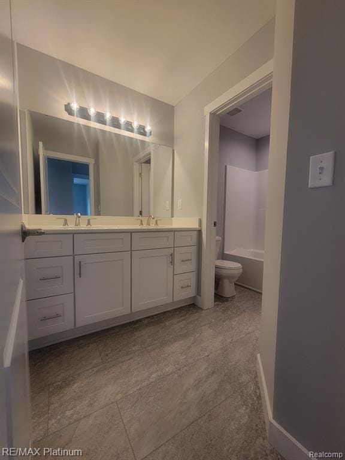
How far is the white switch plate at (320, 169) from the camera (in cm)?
60.9
